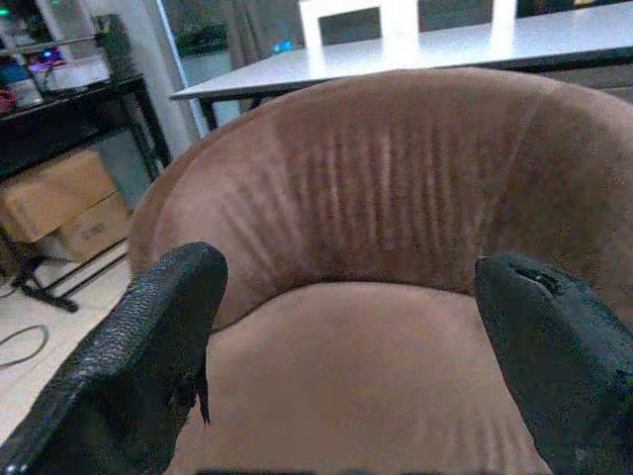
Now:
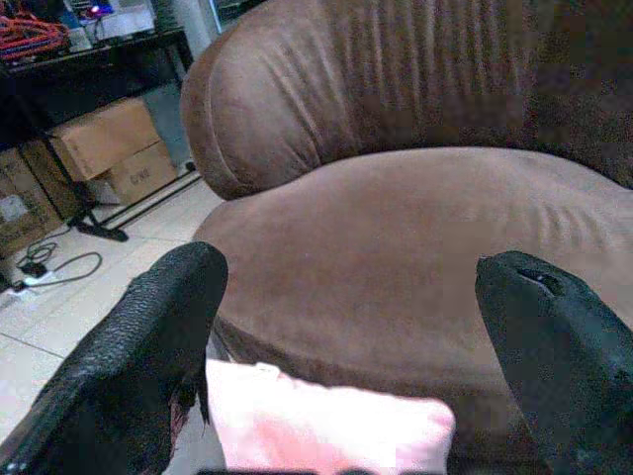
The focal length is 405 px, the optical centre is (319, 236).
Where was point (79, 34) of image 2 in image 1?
[27, 87]
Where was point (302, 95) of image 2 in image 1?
[256, 232]
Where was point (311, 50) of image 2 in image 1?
[266, 186]
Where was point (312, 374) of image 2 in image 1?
out of view
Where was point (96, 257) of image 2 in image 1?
[41, 333]
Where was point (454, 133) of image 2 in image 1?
[408, 274]
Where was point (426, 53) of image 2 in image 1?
[381, 199]
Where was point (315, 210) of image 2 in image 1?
[265, 390]
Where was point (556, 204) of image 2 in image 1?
[500, 411]
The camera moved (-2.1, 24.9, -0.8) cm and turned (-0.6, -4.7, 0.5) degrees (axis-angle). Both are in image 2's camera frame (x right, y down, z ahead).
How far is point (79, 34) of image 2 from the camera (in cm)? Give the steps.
In image 1: (27, 87)
Lens distortion: small
With the camera's turn undone = (27, 87) rotated by (0.6, 4.7, -0.5) degrees = (73, 93)
Parallax in y = 93 - 34 = 59 px
Pixels from centre = 93 - 236 = -143 px
Depth = (focal length * move down - pixels from centre * move ahead) / parallax = (405 * 24.9 - (-143) * (-0.8)) / 59 = (10084.5 - 114.4) / 59 = 9970.1 / 59 = 169.0 cm
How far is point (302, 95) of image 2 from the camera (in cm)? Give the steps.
In image 1: (256, 232)
Lens distortion: small
With the camera's turn undone = (256, 232) rotated by (0.6, 4.7, -0.5) degrees = (290, 228)
Parallax in y = 228 - 95 = 133 px
Pixels from centre = 228 - 236 = -8 px
Depth = (focal length * move down - pixels from centre * move ahead) / parallax = (405 * 24.9 - (-8) * (-0.8)) / 133 = (10084.5 - 6.4) / 133 = 10078.1 / 133 = 75.8 cm
